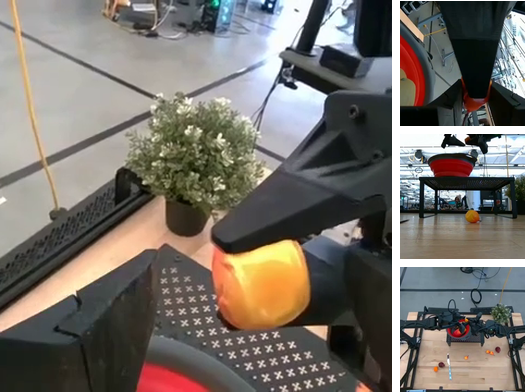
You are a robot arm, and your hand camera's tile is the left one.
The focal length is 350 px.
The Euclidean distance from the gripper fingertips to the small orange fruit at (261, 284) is 0.7 in.
